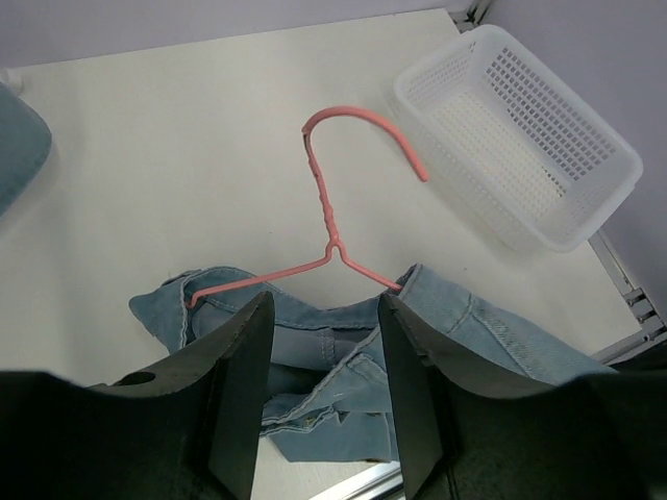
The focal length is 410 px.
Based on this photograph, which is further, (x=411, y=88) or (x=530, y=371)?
(x=411, y=88)

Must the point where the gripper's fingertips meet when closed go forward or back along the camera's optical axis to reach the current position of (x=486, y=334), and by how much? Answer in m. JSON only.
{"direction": "forward", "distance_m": 0.098}

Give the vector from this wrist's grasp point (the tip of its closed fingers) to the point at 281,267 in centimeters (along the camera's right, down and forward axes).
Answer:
(-7.2, -0.1, 41.3)

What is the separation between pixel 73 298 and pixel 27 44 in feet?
1.248

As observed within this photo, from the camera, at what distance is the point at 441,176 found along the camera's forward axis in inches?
25.89

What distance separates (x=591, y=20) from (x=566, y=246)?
15.75 inches

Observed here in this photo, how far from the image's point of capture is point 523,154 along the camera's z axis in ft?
2.355

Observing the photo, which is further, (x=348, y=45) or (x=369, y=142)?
(x=348, y=45)

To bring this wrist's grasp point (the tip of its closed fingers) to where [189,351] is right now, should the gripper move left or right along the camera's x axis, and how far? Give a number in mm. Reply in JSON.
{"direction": "left", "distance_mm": 32}

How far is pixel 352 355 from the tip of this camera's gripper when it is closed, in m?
0.112

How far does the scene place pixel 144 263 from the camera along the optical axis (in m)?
0.530

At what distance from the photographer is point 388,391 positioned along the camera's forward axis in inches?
10.32

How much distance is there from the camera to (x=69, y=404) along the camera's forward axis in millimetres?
39

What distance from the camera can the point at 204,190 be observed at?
1.912ft

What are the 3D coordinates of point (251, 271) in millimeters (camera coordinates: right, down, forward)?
(-113, 24, 552)

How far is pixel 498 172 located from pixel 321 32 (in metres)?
0.406

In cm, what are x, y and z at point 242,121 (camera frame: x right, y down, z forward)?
(-14.6, -20.8, 63.7)

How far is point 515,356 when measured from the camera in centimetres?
24.6

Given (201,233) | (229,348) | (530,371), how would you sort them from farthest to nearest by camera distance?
(201,233)
(530,371)
(229,348)

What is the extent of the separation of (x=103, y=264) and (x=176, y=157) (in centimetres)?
18.3

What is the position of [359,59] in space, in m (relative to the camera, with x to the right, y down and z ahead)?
(0.043, -0.350, 0.730)

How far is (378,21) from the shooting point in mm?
777

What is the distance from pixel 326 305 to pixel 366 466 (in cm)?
20.4

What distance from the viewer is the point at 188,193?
0.577m

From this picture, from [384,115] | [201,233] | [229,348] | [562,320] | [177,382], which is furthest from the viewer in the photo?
[384,115]

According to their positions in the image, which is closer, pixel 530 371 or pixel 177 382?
pixel 177 382

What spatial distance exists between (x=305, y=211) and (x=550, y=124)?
448 millimetres
